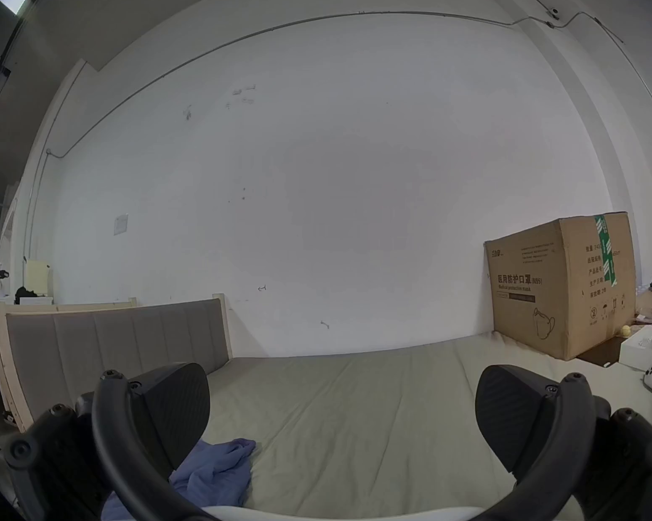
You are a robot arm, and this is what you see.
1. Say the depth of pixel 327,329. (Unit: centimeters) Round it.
124
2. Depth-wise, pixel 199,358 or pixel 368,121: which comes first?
pixel 199,358
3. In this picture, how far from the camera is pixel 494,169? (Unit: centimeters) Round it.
113
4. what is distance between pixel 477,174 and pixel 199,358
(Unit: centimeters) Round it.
179
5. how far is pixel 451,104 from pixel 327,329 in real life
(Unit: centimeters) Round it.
161
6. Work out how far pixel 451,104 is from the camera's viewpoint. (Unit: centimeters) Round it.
120
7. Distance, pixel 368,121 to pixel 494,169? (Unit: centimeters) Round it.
84
